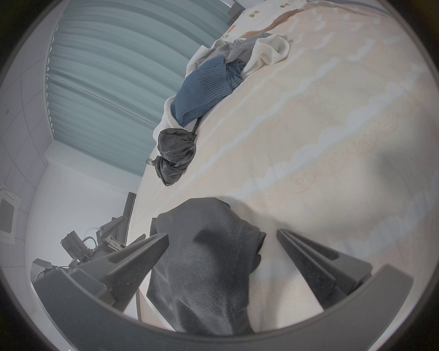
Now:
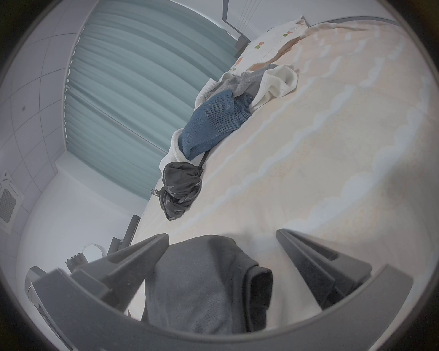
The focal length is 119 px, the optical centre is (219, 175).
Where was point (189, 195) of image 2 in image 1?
[184, 159]
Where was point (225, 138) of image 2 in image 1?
[217, 103]
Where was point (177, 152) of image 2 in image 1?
[170, 119]
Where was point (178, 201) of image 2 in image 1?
[174, 165]
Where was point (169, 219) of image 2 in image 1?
[166, 184]
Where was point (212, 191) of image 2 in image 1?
[206, 152]
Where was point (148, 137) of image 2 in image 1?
[136, 112]
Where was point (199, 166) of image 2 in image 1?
[193, 132]
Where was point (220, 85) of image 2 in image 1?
[211, 52]
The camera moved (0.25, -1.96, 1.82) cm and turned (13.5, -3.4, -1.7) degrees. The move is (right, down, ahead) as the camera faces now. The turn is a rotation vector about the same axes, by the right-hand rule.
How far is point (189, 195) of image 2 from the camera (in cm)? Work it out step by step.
In image 1: (184, 159)
Lens distortion: small
Without the rotation = (184, 159) rotated by (-13.5, 3.4, 1.7) degrees = (192, 186)
Shift in y = 186 − 195 = -9 px, too small to triangulate
Depth by eye ≈ 24.6 cm
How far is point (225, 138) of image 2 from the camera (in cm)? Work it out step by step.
In image 1: (217, 103)
Lens distortion: too large to triangulate
Depth by eye ≈ 29.0 cm
